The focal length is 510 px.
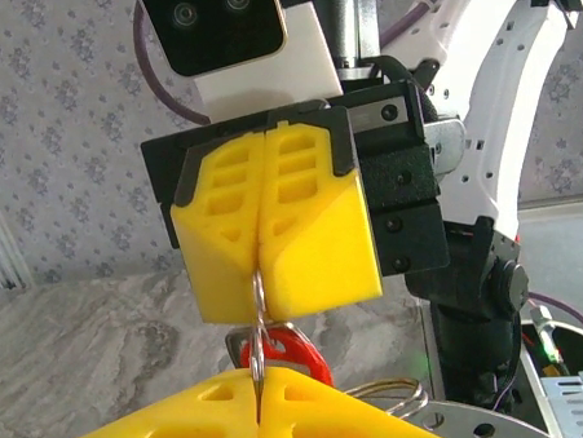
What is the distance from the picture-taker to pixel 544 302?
0.546m

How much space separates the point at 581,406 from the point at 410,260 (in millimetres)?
339

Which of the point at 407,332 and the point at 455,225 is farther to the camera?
the point at 407,332

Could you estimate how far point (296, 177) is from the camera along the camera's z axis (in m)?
0.130

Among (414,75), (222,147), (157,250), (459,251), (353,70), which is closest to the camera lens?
(222,147)

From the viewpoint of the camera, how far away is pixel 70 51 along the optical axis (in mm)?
742

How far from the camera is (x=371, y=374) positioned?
50.6 centimetres

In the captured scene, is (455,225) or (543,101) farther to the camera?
(543,101)

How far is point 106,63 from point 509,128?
0.585 m

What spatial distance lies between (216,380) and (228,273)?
3.3 centimetres

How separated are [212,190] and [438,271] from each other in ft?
1.037

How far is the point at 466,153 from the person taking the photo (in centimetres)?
42.0

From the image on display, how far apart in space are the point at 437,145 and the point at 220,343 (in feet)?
1.299

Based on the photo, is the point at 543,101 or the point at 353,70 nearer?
the point at 353,70

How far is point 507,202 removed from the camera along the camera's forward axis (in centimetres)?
41.6

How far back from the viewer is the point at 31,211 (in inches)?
34.65

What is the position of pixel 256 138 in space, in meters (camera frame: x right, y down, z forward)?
(-0.011, -0.025, 0.157)

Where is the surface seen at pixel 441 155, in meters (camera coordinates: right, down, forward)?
(0.084, -0.036, 0.293)

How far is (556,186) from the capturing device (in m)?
0.733

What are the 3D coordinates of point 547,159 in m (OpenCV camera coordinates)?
(0.348, -0.081, 0.718)

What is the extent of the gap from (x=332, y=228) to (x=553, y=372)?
44.0 cm

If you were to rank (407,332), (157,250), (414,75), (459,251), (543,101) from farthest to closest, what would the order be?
(157,250), (543,101), (407,332), (459,251), (414,75)

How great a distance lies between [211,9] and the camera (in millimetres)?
161
